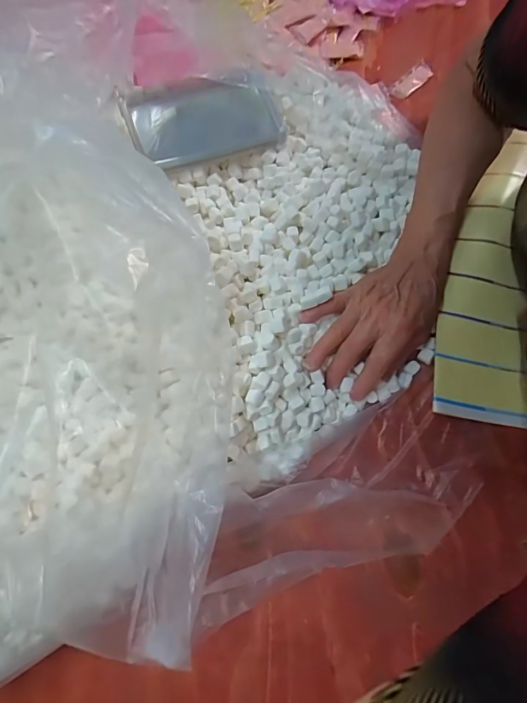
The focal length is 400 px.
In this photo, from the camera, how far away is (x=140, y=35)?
1.344 feet

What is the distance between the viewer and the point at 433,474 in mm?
352

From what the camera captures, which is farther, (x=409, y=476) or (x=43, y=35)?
(x=409, y=476)

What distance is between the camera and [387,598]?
335mm

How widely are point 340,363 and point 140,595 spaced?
22.3 cm

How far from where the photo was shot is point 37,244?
1.210 feet

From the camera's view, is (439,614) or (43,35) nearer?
(43,35)

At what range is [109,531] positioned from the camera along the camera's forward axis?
0.293 m

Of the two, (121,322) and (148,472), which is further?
(121,322)

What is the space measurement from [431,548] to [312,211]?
1.033 ft

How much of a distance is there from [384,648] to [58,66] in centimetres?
51.8

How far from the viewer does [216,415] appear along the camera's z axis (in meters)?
0.323

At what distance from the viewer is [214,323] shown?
34.2 cm

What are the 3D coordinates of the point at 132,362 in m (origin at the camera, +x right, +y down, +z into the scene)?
(-0.116, 0.009, 0.350)

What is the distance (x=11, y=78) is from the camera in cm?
26.9

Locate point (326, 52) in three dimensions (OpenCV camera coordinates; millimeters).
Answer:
(72, -339, 452)

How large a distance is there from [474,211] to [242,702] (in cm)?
48.7

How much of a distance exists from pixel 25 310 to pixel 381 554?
37.7 centimetres

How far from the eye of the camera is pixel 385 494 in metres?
0.339

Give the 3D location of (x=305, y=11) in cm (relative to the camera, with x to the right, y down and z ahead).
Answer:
(4.7, -38.1, 44.6)

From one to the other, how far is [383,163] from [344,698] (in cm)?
47.6
